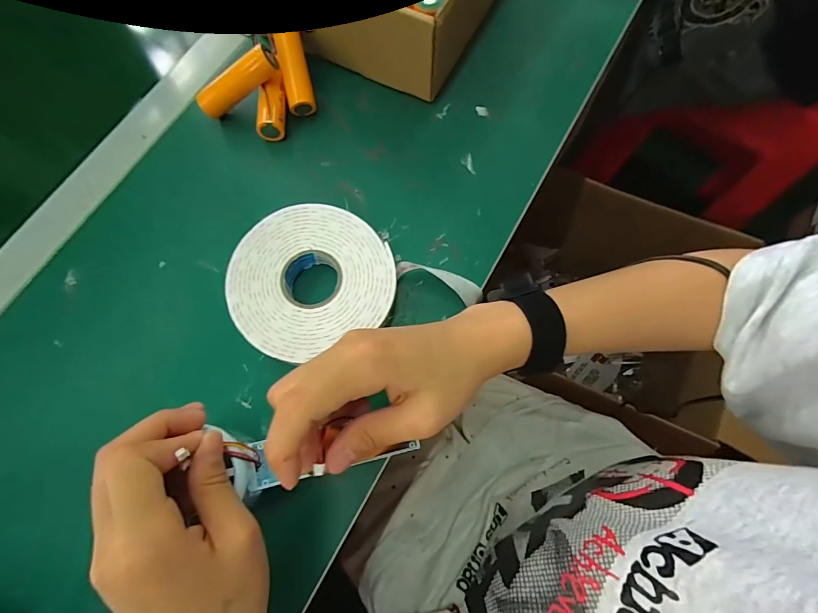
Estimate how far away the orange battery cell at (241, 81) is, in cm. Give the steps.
Edges: (201, 110), (271, 56)
True size ~ 7.2 cm
Size in the image = sqrt((271 - 201)**2 + (110 - 56)**2) = 88 px
Focal length ~ 400 px
Depth = focal length * true size / size in the image = 400 * 7.2 / 88 = 32.7 cm
